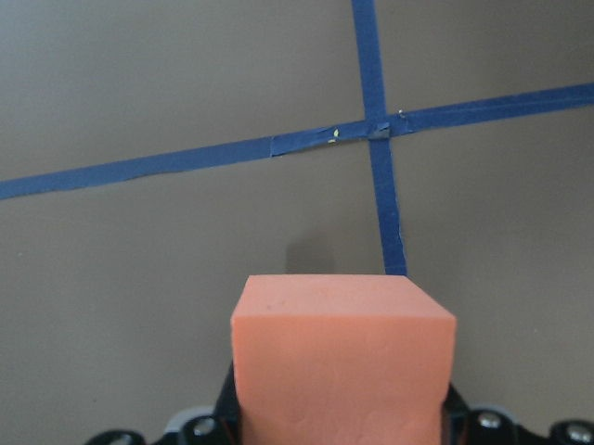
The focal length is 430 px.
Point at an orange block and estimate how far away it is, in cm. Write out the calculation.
Position in the image: (343, 357)
Endpoints: (234, 360), (452, 360)
Size in the image = 452 − 234 = 218 px
True size ≈ 6.0 cm
Distance = focal length × true size / size in the image = 430 × 6.0 / 218 = 11.8 cm
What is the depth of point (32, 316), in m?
0.218
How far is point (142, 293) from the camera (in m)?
0.211
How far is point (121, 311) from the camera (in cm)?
21.3
